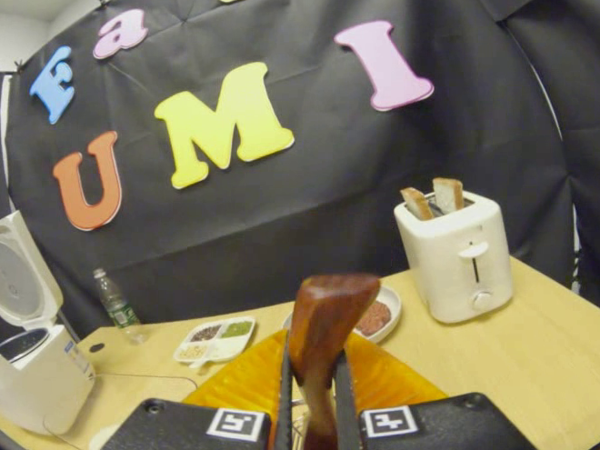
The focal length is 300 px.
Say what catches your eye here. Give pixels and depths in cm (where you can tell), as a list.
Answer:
- toaster [456,255]: 31.6 cm
- open rice cooker [26,373]
- wooden spoon [326,319]: 9.7 cm

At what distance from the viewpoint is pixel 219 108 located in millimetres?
683

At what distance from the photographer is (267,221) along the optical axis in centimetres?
70.1

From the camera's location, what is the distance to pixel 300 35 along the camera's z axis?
0.627 metres

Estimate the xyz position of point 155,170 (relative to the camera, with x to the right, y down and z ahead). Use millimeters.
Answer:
(-396, -165, 724)

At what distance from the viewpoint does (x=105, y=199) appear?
2.450 ft

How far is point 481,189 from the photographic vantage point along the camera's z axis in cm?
64.4

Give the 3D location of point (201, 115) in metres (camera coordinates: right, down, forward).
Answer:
(-0.259, -0.320, 0.692)

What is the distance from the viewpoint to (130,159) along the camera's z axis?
726mm

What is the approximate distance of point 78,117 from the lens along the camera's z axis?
28.42 inches

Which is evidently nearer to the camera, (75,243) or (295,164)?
(295,164)

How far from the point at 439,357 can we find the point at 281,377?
0.286 metres

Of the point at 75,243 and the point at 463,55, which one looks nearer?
the point at 463,55

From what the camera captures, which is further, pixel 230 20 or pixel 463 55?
pixel 230 20

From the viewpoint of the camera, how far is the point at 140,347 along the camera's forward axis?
0.565 meters

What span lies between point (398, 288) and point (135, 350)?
60.2 cm

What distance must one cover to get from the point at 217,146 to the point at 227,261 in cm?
32.9

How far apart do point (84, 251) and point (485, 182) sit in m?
1.204
